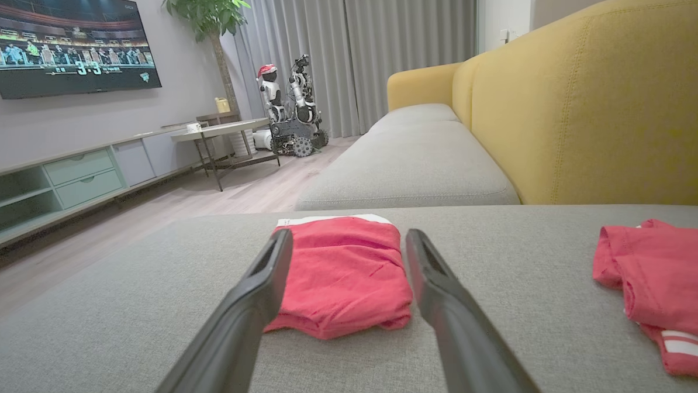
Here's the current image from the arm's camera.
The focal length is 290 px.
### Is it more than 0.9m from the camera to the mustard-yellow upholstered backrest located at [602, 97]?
no

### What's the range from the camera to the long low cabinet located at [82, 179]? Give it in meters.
The estimated depth of the long low cabinet located at [82, 179] from the camera is 1.799m.

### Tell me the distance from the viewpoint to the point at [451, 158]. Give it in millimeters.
The depth of the point at [451, 158] is 826mm.

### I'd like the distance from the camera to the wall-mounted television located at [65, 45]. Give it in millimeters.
In camera coordinates, the wall-mounted television located at [65, 45] has a depth of 1945mm.

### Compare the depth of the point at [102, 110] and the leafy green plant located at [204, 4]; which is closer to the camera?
Between the point at [102, 110] and the leafy green plant located at [204, 4], the lens is nearest to the point at [102, 110].

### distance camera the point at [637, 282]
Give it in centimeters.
The distance from the camera to the point at [637, 282] is 22.6cm.

